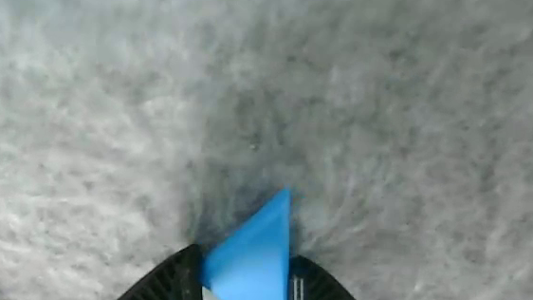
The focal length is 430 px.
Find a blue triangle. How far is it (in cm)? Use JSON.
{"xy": [255, 256], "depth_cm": 10.5}
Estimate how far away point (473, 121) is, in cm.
9.7
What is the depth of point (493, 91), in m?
0.093
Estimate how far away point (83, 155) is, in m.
0.104
